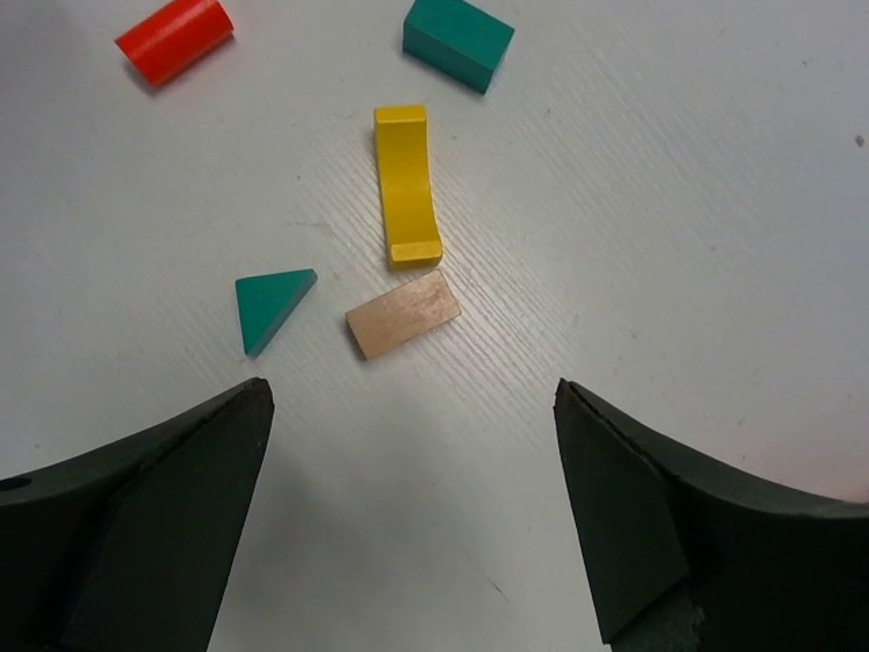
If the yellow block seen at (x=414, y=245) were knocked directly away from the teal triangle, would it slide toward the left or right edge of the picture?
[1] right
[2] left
1
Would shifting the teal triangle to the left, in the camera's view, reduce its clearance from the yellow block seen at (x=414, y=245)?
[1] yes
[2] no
2
